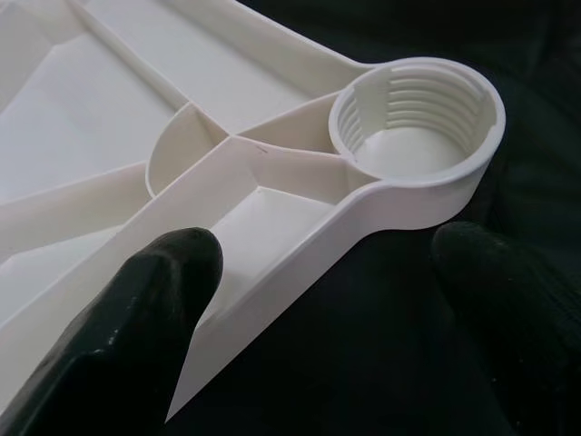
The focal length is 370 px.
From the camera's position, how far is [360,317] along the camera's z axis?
113 mm

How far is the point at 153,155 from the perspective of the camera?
146 mm

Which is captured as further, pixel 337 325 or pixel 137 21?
pixel 137 21

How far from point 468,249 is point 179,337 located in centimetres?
6.5

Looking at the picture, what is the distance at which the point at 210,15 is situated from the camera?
0.646 feet

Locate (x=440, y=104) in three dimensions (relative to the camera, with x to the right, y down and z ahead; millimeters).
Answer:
(53, -40, 131)

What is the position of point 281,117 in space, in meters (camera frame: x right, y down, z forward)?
(-0.004, -0.037, 0.136)

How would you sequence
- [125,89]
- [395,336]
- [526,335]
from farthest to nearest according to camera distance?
[125,89] > [395,336] > [526,335]

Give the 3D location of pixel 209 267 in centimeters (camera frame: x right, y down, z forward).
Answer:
(-2.0, 1.2, 8.9)

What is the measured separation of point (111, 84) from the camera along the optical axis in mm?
213

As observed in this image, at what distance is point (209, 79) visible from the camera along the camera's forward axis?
18.3 cm

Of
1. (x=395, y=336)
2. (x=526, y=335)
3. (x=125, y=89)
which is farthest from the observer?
(x=125, y=89)

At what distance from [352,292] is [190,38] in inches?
6.75

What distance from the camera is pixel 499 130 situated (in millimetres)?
105

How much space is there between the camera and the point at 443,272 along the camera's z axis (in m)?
0.090

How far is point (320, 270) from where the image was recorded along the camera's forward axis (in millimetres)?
115

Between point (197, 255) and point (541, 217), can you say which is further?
point (541, 217)

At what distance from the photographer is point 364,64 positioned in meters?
0.134

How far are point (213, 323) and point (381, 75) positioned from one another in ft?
0.323

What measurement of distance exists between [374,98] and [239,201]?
6.4 cm

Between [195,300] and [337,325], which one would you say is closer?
[195,300]

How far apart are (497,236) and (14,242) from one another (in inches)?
7.11
